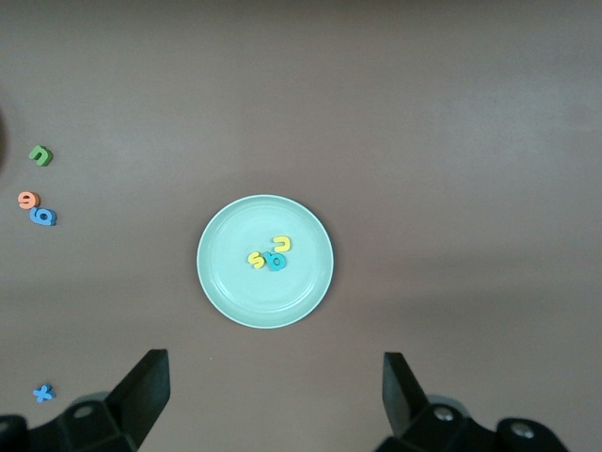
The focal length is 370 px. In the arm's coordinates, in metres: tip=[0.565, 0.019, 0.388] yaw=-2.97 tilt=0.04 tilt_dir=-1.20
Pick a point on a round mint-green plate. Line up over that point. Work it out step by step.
Round mint-green plate: pixel (261, 297)
Spot straight below the gripper: (295, 246)
Gap right in the image ≈ -0.053 m
Gap up in the image ≈ -0.078 m
Image right, in the arm's axes = (cos(yaw), sin(yaw)) = (cos(-2.97), sin(-2.97)) = (-0.985, -0.171)
Image up, in the arm's axes = (-sin(yaw), cos(yaw)) = (0.171, -0.985)
Move = gap right × image right + gap up × image up = -0.053 × (-0.985, -0.171) + (-0.078) × (0.171, -0.985) = (0.039, 0.086) m
Goal = tip + move = (0.565, 0.019) + (0.039, 0.086) = (0.604, 0.105) m
Length of the move = √(0.039² + 0.086²) = 0.094 m
Lined up before moving (within 0.02 m)? 0.094 ≥ 0.02, so no
